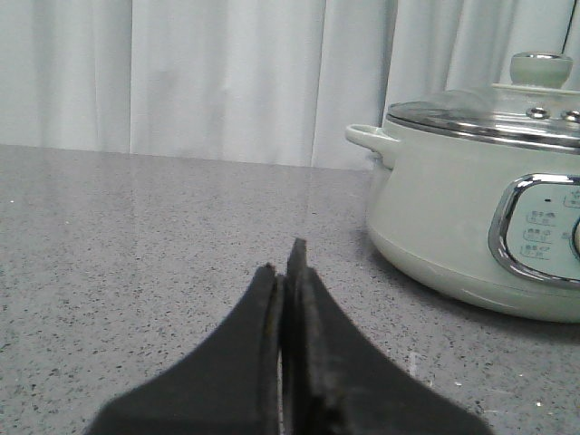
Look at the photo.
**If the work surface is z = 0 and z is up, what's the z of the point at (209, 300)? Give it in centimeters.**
0.0

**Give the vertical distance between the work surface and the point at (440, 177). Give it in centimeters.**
10.0

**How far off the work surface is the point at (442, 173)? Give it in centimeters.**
10.3

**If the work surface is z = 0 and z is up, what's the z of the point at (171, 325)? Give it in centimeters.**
0.0

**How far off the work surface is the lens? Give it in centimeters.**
17.1

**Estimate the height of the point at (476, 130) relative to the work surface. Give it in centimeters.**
13.7

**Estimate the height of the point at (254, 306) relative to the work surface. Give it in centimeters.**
12.0

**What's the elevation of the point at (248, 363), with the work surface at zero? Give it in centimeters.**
12.5

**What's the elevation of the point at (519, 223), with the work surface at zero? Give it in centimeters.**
8.3

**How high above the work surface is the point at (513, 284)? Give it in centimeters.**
3.8

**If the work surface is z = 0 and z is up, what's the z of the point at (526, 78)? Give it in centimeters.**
17.3

